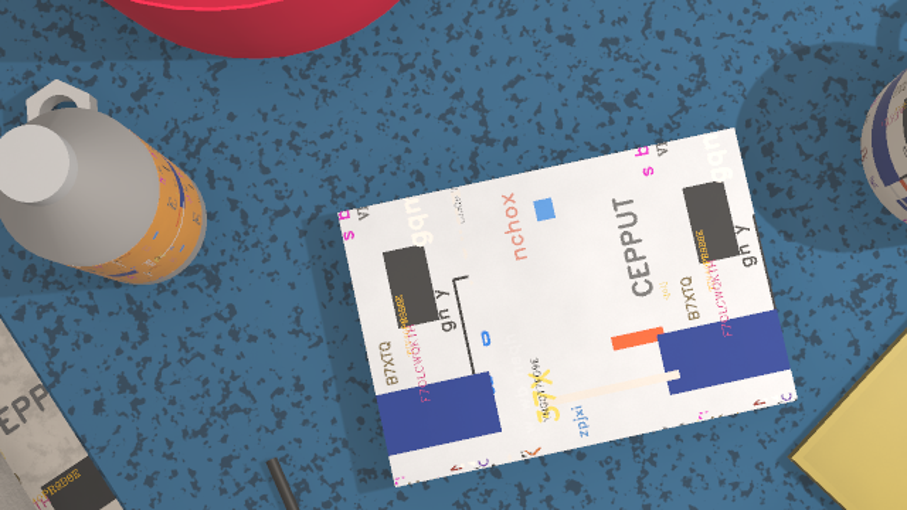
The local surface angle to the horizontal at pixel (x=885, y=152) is 89 degrees.
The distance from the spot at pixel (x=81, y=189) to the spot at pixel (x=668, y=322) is 30.1 cm.
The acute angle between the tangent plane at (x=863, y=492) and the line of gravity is 90 degrees.
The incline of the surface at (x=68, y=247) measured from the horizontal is 64 degrees.
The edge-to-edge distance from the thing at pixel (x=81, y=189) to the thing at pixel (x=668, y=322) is 6.9 cm.
